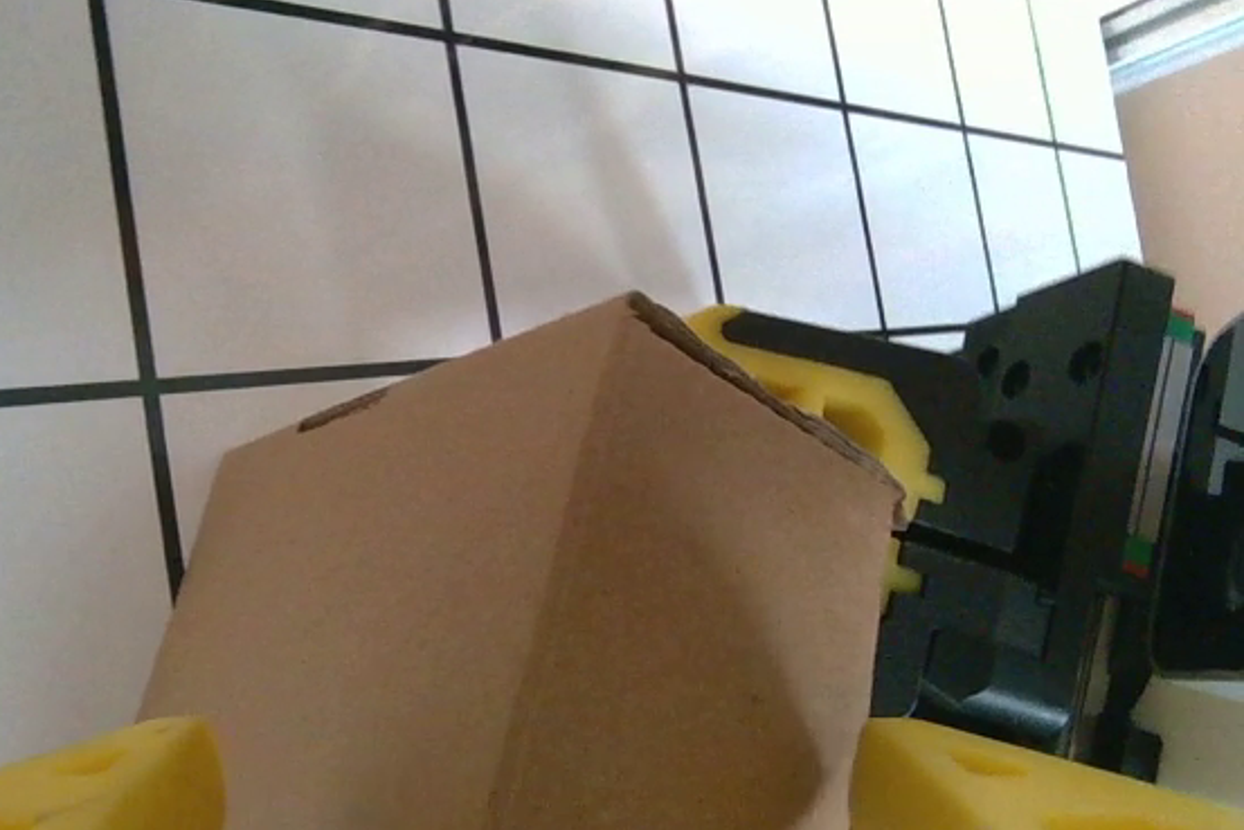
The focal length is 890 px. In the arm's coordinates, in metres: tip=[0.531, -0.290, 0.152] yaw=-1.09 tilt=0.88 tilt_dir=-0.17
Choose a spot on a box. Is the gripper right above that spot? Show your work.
Box: pixel (617, 536)
Going straight down, the gripper lands at: (533, 758)
Gap right in the image: about 0.000 m
Gap up in the image: about 0.022 m
Image right, in the arm's axes = (cos(yaw), sin(yaw)) = (cos(-1.09), sin(-1.09)) = (0.462, -0.887)
Image up, in the arm's axes = (-sin(yaw), cos(yaw)) = (0.887, 0.462)
Move = gap right * image right + gap up * image up = 0.000 * (0.462, -0.887) + 0.022 * (0.887, 0.462) = (0.020, 0.010) m
Goal = tip + move = (0.531, -0.290) + (0.020, 0.010) = (0.551, -0.280) m
Distance to move = sqrt(0.020^2 + 0.010^2) = 0.022 m
Lined up (within 0.02 m)? 0.022 >= 0.02, so no
